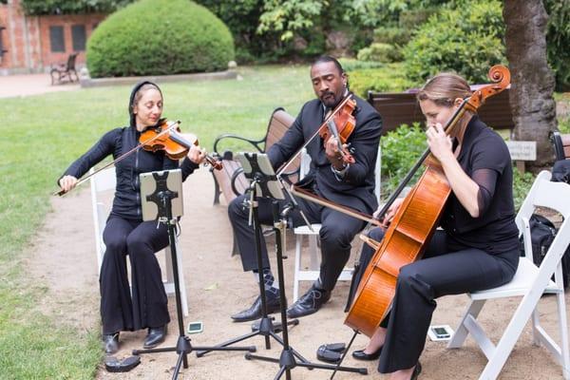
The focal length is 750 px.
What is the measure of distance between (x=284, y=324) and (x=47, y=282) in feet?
8.08

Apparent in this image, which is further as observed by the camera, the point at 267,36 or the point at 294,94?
the point at 267,36

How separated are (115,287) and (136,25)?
16.2 m

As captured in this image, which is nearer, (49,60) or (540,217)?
(540,217)

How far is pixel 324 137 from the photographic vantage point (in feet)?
14.8

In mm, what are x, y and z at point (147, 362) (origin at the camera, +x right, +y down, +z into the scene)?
(-736, 924, 3996)

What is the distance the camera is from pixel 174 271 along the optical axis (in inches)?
147

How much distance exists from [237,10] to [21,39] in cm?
842

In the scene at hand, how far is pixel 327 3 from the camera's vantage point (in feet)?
77.0

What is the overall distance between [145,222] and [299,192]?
3.31 ft

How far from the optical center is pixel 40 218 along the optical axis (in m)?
6.94

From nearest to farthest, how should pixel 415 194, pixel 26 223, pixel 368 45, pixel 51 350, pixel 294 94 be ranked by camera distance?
pixel 415 194, pixel 51 350, pixel 26 223, pixel 294 94, pixel 368 45

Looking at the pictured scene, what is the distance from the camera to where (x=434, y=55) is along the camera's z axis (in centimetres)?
1084

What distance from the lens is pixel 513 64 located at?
6.49 meters

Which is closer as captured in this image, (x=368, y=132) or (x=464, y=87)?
(x=464, y=87)

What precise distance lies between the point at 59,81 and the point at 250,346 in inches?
735

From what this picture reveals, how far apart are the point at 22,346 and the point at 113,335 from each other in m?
0.50

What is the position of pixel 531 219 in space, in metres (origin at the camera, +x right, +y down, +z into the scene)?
(1.51, 0.18, 4.56)

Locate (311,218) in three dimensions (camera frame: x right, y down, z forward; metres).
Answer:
(0.16, 0.17, 4.65)

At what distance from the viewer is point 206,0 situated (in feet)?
81.3

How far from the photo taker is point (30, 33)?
89.6 ft

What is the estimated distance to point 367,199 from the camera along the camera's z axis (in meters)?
4.55

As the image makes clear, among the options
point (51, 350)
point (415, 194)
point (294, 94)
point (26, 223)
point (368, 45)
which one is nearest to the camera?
point (415, 194)
